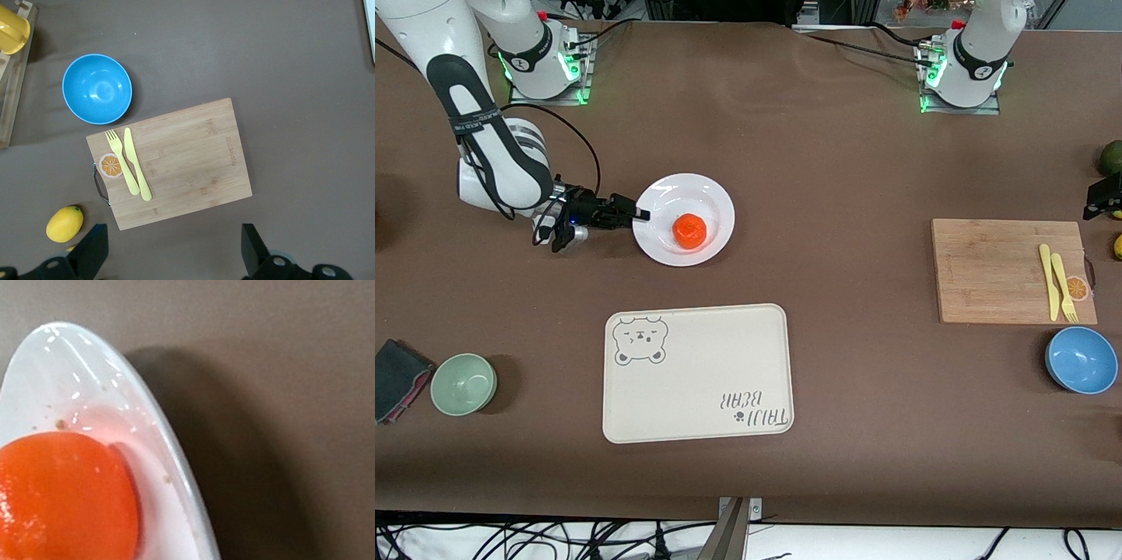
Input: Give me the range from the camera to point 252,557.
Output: around 17.4 cm
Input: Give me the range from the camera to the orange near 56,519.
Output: around 20.2 cm
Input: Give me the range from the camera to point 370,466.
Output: around 13.3 cm
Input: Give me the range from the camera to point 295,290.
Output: around 15.2 cm
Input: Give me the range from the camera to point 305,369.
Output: around 15.0 cm
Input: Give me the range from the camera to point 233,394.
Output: around 17.7 cm
